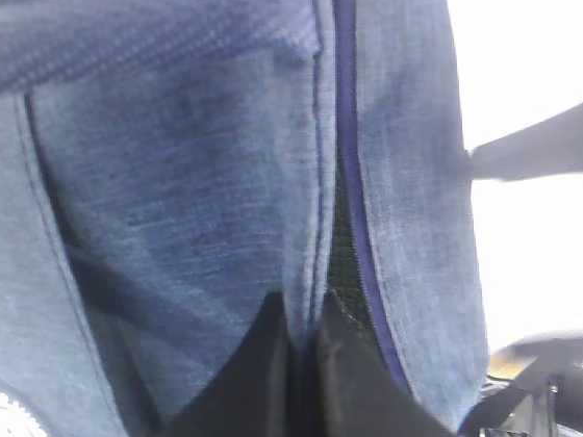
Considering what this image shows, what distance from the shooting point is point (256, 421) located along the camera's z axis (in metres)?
0.07

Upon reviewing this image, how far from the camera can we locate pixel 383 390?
80 millimetres

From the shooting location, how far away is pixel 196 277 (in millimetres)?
128

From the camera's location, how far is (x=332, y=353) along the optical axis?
0.09 meters

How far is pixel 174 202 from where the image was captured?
0.393ft

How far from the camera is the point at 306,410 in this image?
0.10 metres

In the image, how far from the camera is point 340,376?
3.28 inches

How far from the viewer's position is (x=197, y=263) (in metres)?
0.13

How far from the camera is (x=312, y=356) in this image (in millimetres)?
96
